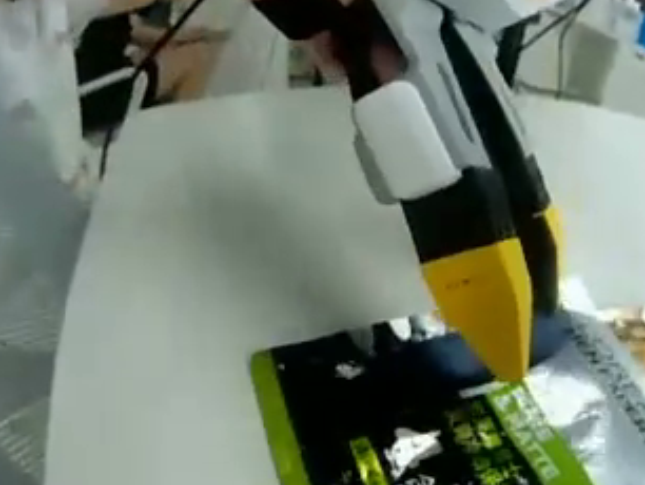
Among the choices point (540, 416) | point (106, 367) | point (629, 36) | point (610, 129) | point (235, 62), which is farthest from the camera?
point (629, 36)

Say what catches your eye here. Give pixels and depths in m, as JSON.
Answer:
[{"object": "green-and-dark sachet", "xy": [435, 471], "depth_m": 0.124}]

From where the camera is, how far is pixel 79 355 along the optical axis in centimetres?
16.4

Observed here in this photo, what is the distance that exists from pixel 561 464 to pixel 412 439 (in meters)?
0.05

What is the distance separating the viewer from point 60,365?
0.522ft

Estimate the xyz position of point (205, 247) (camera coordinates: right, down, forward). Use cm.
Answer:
(-5.8, 0.1, 21.9)

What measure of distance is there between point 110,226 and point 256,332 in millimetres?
124

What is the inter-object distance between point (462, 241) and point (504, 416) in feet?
0.22

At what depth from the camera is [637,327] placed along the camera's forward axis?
178mm

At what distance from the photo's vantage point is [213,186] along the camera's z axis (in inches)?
10.60

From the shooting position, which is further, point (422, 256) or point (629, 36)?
point (629, 36)

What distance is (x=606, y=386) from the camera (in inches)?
5.80

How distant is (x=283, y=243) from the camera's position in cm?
22.2

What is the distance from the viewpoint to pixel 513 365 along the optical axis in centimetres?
12.5

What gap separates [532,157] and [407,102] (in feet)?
0.29

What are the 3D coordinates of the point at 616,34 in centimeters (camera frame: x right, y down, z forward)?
(184.1, -152.1, 227.7)

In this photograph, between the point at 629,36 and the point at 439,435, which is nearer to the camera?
the point at 439,435

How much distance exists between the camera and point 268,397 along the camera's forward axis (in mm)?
149
